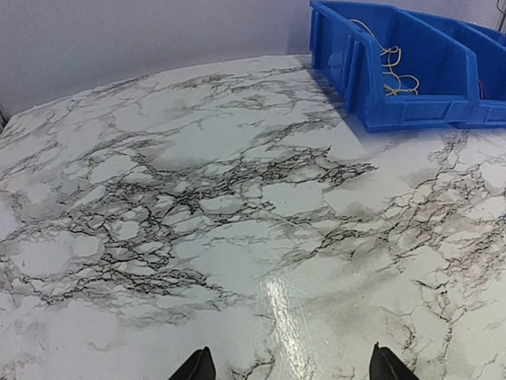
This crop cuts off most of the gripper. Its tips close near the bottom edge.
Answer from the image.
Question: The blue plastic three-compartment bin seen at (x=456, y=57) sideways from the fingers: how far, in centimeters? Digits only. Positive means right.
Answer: 21.2

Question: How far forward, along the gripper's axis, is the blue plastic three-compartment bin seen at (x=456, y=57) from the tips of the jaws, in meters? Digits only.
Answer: 0.305

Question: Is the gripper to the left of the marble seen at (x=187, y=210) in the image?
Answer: No

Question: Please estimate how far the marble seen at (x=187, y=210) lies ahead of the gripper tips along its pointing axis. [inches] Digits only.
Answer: 6.9

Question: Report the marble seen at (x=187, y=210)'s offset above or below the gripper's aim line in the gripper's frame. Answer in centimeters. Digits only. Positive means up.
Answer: -2.5

